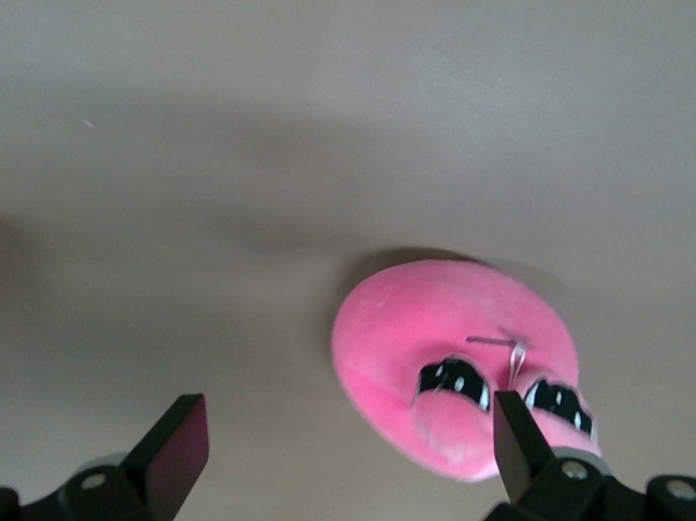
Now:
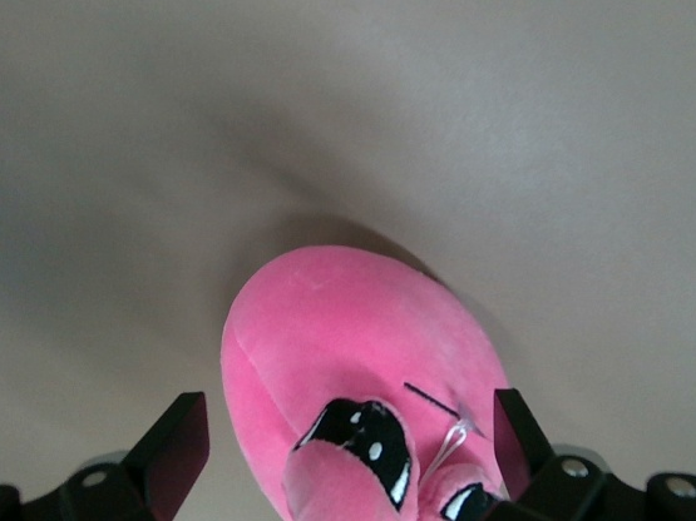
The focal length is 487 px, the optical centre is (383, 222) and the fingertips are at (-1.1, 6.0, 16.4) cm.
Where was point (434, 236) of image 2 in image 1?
[450, 229]
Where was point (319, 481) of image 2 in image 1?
[431, 414]
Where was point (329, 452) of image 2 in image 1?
[430, 395]
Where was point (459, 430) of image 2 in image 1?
[518, 351]
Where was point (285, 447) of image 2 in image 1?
[407, 413]
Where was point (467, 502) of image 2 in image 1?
[538, 392]
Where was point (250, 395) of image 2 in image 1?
[371, 395]
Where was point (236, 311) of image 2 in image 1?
[336, 345]
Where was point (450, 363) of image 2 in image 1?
[494, 311]
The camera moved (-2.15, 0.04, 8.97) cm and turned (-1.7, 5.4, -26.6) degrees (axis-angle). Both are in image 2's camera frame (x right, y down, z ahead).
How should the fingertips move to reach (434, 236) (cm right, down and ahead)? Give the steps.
Match in image 1: (450, 229)
Lens distortion: small
Corrected for the turn = (450, 229) rotated by (1.7, -5.4, 26.6) degrees = (398, 234)
Shift in x = 398 - 434 = -36 px
Pixels from centre = 398 - 383 = 15 px
Depth = (focal length * move right - pixels from centre * move ahead) / shift = (487 * (-2.15) - 15 * 8.97) / (-36) = (-1047.05 - 134.55) / (-36) = -1181.6 / (-36) = 32.8 cm
Right of the camera = (x - centre x) * depth / focal length = (434 - 383) * 32.8 / 487 = 3.4 cm
Down from the camera = (y - centre y) * depth / focal length = (236 - 222) * 32.8 / 487 = 0.9 cm
Offset = (right, down, depth) - fingertips = (3.4, 0.9, 32.8) - (-1.1, 6.0, 16.4) = (4.5, -5.1, 16.4) cm
Is that point where the fingertips would close? no
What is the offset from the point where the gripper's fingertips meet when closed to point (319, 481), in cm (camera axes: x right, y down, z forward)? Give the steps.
Match in image 1: (431, 414)
Lens distortion: small
Corrected for the turn = (431, 414) rotated by (1.7, -5.4, 26.6) degrees = (299, 389)
Shift in y = 389 - 481 = -92 px
Pixels from centre = 389 - 222 = 167 px
Depth = (focal length * move down - pixels from centre * move ahead) / shift = (487 * 0.04 - 167 * 8.97) / (-92) = (19.48 - 1497.99) / (-92) = -1478.51 / (-92) = 16.1 cm
Right of the camera = (x - centre x) * depth / focal length = (319 - 383) * 16.1 / 487 = -2.1 cm
Down from the camera = (y - centre y) * depth / focal length = (481 - 222) * 16.1 / 487 = 8.6 cm
Offset = (right, down, depth) - fingertips = (-2.1, 8.6, 16.1) - (-1.1, 6.0, 16.4) = (-1.0, 2.6, -0.3) cm
Is that point where the fingertips would close? no
